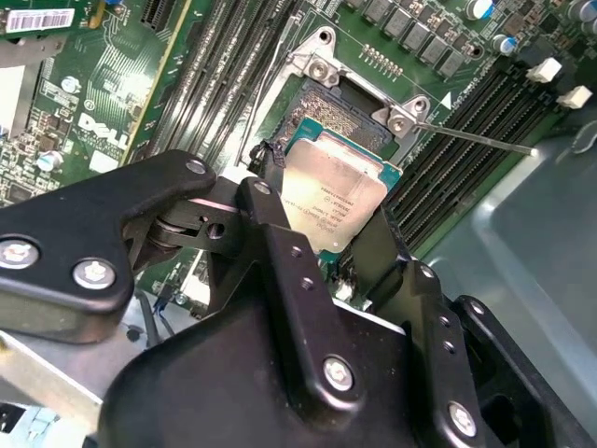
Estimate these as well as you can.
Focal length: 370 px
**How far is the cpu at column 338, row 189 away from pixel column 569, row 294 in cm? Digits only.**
10

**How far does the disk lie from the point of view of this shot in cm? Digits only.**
not in frame

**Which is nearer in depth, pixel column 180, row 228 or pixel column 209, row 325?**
pixel column 209, row 325

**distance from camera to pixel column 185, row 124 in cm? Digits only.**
18

